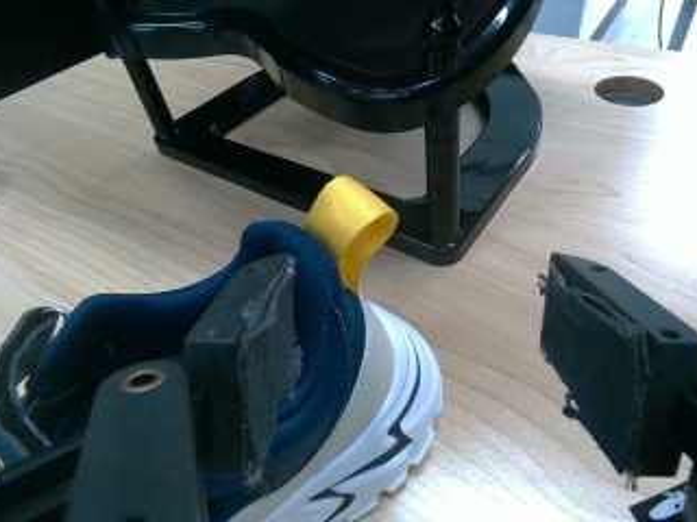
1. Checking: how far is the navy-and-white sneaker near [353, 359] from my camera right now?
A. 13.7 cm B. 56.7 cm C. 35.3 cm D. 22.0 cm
A
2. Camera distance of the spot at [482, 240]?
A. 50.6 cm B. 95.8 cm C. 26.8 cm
C
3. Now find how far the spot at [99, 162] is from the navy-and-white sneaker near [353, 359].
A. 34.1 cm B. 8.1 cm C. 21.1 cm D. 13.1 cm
A
